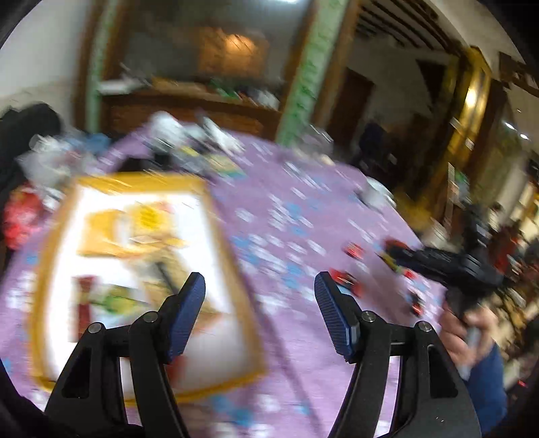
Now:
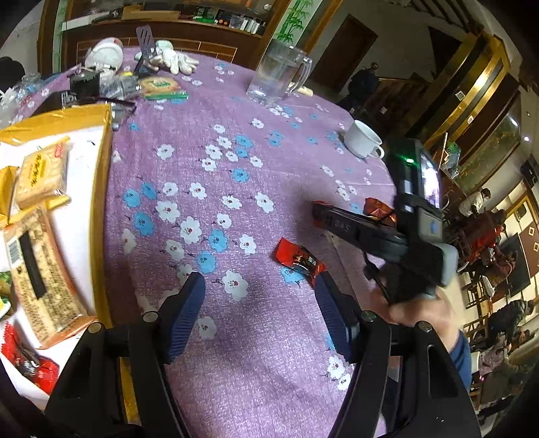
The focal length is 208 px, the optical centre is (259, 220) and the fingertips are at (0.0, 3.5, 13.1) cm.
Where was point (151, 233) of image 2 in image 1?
[256, 265]
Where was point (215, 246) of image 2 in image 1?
[295, 273]
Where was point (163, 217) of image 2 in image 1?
[259, 256]
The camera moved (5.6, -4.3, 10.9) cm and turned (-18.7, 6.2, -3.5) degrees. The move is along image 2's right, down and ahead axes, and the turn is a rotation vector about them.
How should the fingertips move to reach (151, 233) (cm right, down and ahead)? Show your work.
Same point in image 1: (256, 265)
Lens distortion: too large to triangulate
Estimated depth ≈ 15.7 cm
Right of the camera ≈ -9.0 cm
Down from the camera ≈ 1.1 cm
Offset = (right, down, depth) - fingertips = (-9.0, 1.1, 15.7) - (0.0, 3.5, 13.1) = (-9.0, -2.4, 2.6) cm
Between the fingers? no
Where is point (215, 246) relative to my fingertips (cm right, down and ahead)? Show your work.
Same point in image 1: (295, 273)
Lens distortion: small
Corrected for the turn = (295, 273) rotated by (18.7, -6.2, 3.5) degrees = (270, 205)
Shift in x = 270 - 215 = 55 px
Pixels from centre = 270 - 259 = 11 px
Depth = (focal length * move right - pixels from centre * move ahead) / shift = (208 * 5.6 - 11 * 10.9) / 55 = (1164.8 - 119.9) / 55 = 1044.9 / 55 = 19.0 cm
Right of the camera = (x - centre x) * depth / focal length = (215 - 259) * 19.0 / 208 = -4.0 cm
Down from the camera = (y - centre y) * depth / focal length = (246 - 220) * 19.0 / 208 = 2.4 cm
Offset = (right, down, depth) - fingertips = (-4.0, 2.4, 19.0) - (0.0, 3.5, 13.1) = (-4.0, -1.1, 5.9) cm
Between the fingers? no
